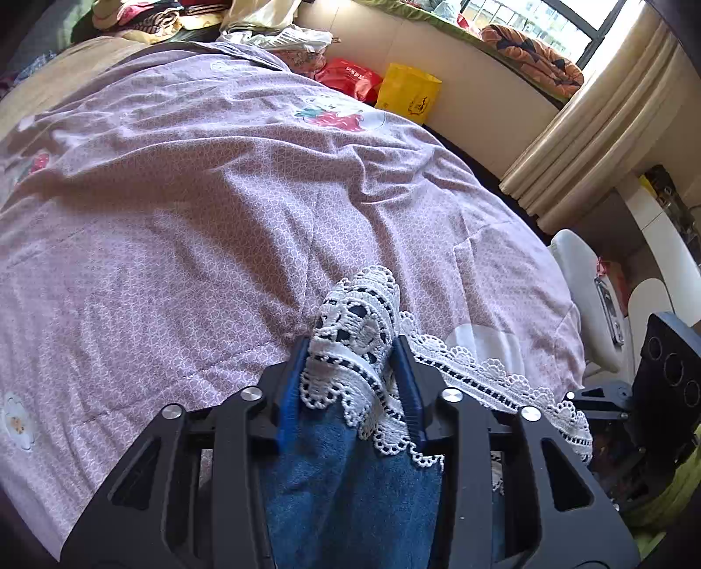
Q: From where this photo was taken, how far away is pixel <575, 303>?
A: 34.6 centimeters
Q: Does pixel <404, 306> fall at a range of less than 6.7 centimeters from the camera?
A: no
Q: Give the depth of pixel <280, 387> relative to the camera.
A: 7.9 centimeters
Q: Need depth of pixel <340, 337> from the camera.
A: 9.7 centimeters
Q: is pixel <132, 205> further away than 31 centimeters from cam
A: no
